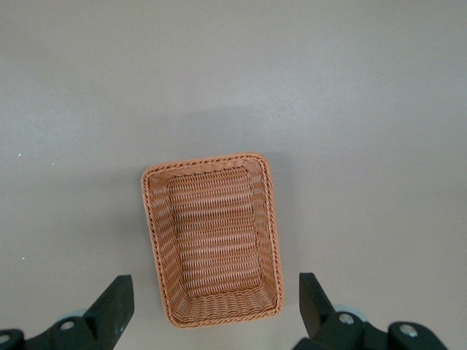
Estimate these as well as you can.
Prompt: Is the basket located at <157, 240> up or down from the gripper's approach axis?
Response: Down

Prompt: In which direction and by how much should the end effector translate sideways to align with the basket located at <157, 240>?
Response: Left: 133 millimeters

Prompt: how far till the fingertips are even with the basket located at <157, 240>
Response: Around 364 millimeters

